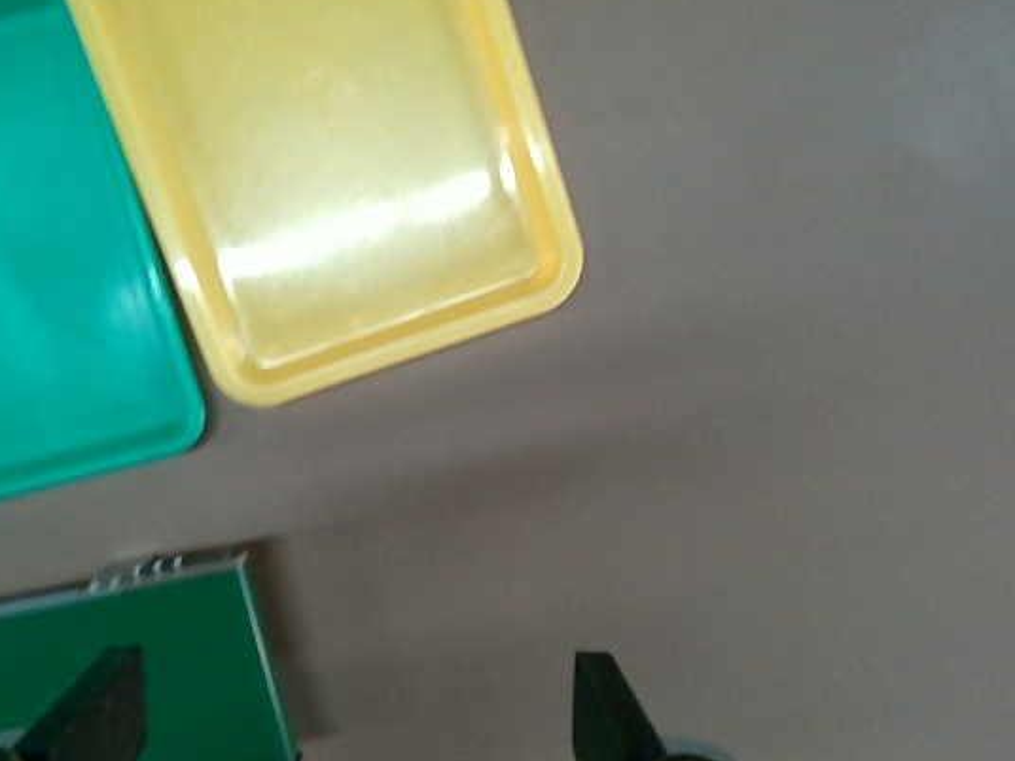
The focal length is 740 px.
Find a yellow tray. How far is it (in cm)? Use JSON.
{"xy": [326, 114], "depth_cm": 50.1}
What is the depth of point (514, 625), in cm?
55.8
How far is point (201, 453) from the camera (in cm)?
53.9
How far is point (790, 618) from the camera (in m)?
0.555
